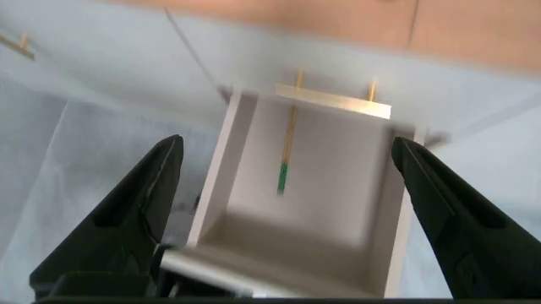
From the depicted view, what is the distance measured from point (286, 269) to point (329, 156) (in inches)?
10.00

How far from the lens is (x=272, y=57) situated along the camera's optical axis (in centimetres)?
31.1

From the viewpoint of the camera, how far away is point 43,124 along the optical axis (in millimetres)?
1022

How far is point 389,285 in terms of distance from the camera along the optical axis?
44.3 cm

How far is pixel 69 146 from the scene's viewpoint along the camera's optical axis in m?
1.06

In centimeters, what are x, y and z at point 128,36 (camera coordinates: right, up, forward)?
(-17.8, 14.4, 34.4)

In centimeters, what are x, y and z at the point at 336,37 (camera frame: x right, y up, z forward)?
(5.4, 9.4, 22.8)

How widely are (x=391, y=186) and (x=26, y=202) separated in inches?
49.64

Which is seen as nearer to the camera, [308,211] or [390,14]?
[390,14]

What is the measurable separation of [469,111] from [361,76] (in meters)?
0.15

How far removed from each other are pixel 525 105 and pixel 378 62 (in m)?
0.17

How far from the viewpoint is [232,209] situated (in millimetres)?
617

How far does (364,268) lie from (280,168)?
10.57 inches

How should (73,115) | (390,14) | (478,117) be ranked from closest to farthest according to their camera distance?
1. (390,14)
2. (478,117)
3. (73,115)

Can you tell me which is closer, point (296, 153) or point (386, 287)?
point (386, 287)

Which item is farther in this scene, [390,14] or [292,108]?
[292,108]

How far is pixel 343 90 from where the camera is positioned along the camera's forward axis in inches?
13.75

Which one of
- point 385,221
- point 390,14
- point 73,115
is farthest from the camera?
point 73,115

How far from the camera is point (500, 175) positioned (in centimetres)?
58.0

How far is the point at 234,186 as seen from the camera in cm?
62.8

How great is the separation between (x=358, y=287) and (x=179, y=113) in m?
0.57

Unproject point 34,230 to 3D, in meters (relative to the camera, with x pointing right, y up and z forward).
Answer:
(-0.889, -0.300, 1.034)

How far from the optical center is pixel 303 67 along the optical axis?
31.8 cm
